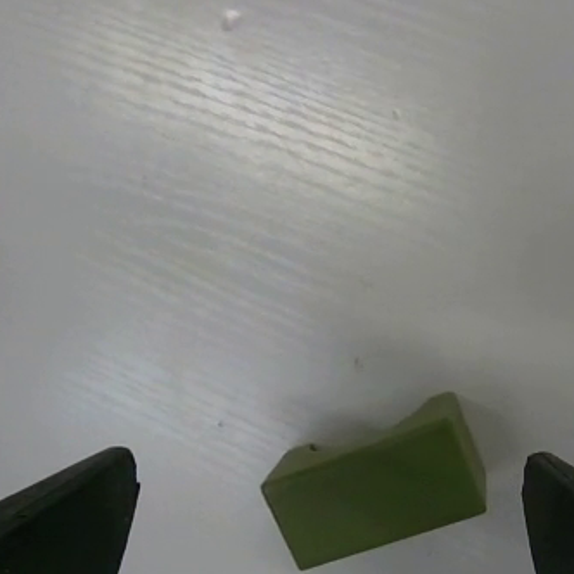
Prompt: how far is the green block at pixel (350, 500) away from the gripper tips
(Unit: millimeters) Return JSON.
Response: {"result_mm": 47}

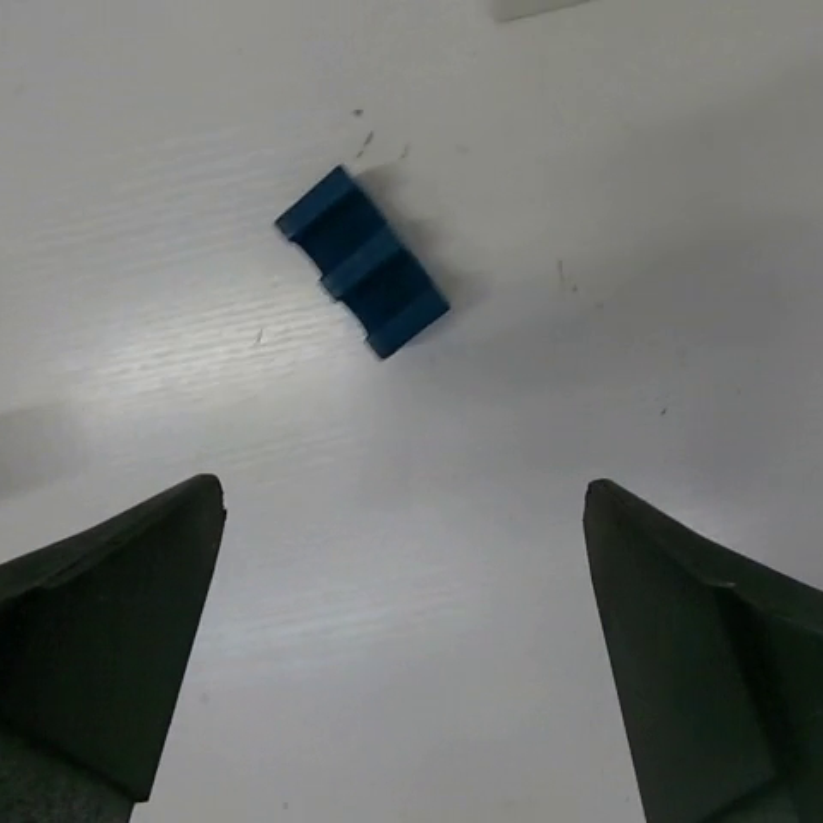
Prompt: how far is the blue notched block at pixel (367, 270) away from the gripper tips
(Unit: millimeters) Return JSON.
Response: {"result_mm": 101}

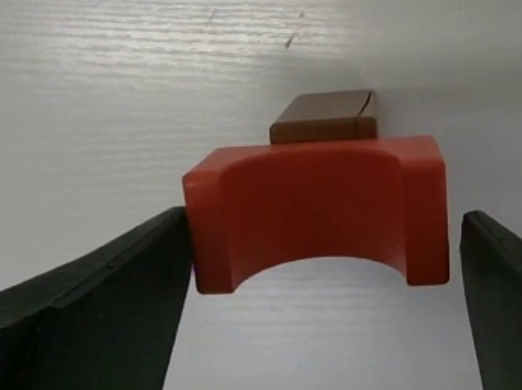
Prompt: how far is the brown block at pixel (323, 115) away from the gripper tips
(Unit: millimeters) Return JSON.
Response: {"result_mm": 33}

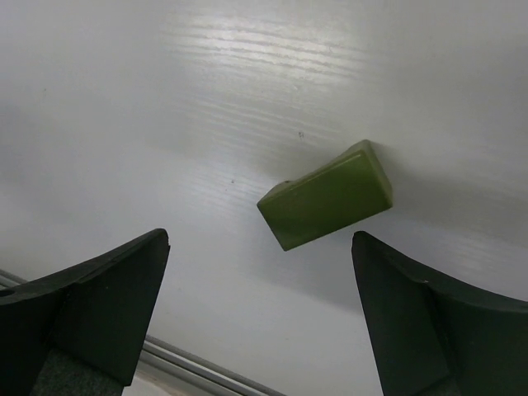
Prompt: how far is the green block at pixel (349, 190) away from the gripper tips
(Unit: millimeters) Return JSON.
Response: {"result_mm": 46}

